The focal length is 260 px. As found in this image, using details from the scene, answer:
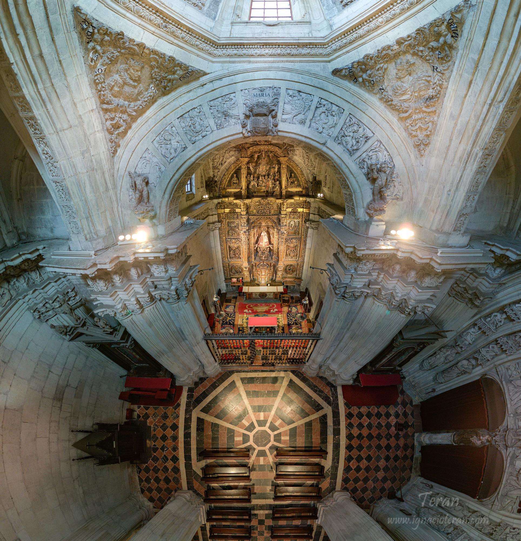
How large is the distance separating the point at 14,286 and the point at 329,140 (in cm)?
767

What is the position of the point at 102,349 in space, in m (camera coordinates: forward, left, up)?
(7.71, 4.75, -2.37)

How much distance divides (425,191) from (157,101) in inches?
242

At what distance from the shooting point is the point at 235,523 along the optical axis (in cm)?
820

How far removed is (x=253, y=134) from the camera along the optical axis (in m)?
6.01

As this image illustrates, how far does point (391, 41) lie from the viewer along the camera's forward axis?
4785mm

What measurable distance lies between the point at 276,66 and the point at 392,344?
760 cm

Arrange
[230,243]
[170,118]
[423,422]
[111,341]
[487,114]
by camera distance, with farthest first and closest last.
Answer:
[230,243] > [423,422] > [111,341] > [170,118] > [487,114]

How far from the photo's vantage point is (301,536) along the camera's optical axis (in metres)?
8.02

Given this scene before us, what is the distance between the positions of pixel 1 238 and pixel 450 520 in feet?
41.6

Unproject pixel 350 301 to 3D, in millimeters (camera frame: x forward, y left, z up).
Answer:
(6707, -2341, -816)

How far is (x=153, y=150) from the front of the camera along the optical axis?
5844 mm

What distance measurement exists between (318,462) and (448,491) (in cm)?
360

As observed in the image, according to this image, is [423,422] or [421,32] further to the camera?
[423,422]

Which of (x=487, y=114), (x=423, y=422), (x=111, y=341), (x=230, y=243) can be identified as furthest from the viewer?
(x=230, y=243)

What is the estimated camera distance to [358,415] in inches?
356

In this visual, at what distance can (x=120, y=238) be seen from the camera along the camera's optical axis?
19.6ft

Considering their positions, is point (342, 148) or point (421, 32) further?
point (342, 148)

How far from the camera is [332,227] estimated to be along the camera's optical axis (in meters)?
7.13

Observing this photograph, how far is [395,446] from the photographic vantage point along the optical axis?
8711 mm

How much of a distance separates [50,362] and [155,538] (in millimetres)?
4909

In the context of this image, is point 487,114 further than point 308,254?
No

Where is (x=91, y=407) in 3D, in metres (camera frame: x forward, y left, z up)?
(7.73, 5.10, -4.11)
